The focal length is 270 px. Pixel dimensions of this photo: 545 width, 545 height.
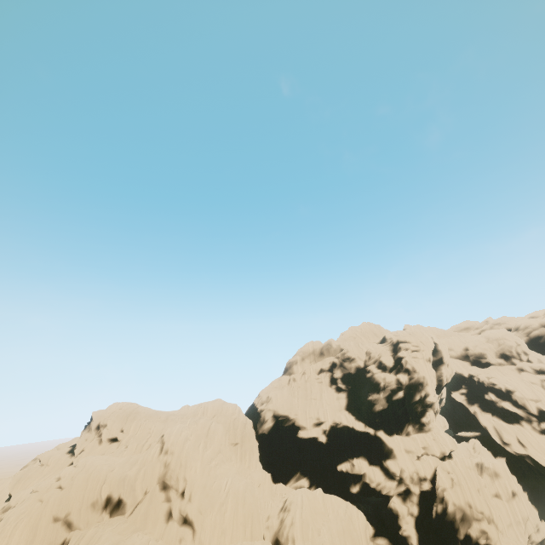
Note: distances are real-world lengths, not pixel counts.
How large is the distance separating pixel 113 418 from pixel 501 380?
7748 cm

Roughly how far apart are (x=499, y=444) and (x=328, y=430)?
3201 cm

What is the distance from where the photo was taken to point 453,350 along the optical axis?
241ft

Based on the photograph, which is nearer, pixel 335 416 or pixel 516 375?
pixel 335 416

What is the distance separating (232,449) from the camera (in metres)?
48.7

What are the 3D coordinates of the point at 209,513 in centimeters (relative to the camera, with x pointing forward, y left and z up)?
(3238, 754, -2868)

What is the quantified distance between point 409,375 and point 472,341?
35304 mm

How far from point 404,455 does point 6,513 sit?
53.7m

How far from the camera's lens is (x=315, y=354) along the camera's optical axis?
223 ft

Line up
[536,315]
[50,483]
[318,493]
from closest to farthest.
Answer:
[50,483] → [318,493] → [536,315]

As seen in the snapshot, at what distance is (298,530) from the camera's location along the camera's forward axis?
34.1 metres

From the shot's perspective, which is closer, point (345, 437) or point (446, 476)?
point (446, 476)

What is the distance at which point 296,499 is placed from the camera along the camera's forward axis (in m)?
38.3

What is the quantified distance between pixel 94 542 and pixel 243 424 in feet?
90.8

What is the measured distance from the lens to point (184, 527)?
3195cm

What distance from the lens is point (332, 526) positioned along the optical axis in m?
37.0

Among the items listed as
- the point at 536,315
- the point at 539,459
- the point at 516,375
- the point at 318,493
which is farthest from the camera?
the point at 536,315

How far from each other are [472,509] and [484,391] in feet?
97.3

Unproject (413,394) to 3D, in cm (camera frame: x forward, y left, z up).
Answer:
(4853, -2510, -2176)

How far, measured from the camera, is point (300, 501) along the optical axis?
3788 centimetres

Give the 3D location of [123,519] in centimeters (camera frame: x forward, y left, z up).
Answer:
(3200, 1745, -2905)

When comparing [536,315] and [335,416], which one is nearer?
[335,416]

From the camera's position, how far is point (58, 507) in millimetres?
30984
